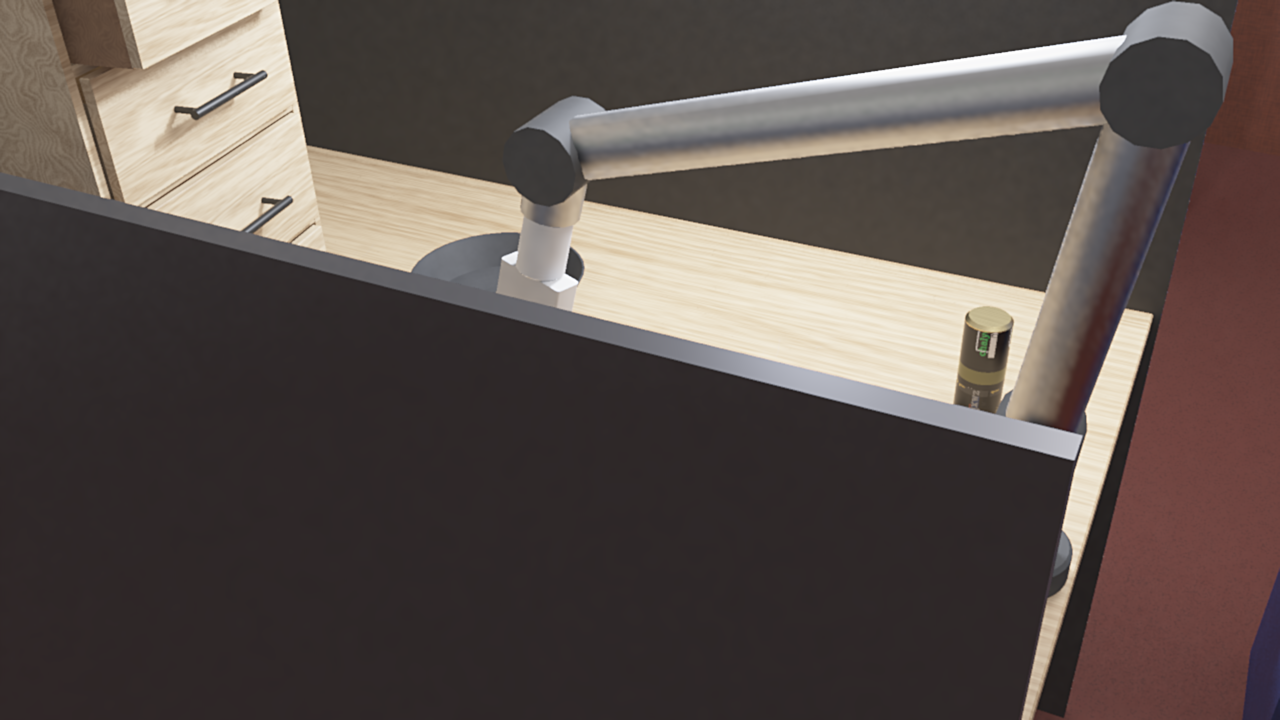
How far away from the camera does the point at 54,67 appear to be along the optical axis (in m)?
1.092

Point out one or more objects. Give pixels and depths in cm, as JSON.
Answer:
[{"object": "can", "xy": [983, 358], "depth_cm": 131.3}]

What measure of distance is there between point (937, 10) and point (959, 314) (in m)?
0.391

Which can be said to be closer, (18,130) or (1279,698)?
(18,130)

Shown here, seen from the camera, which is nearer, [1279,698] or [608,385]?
[608,385]

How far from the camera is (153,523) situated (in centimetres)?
94.0

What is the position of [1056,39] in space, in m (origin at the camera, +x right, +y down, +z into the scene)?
(0.507, -0.390, 1.446)

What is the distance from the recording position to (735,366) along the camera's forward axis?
0.596 m

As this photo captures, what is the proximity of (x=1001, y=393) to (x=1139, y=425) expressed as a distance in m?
1.491

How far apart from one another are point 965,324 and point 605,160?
0.459 meters

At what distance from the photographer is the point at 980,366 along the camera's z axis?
1.320 meters

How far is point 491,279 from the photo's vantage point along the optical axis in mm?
1688

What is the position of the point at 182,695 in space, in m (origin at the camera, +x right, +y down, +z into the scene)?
(-0.413, 0.303, 1.074)

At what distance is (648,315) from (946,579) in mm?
1031

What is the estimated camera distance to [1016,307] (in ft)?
5.210

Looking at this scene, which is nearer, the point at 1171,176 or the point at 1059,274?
the point at 1171,176

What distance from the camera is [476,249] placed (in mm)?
1714

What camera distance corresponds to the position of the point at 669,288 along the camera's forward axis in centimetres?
165.9
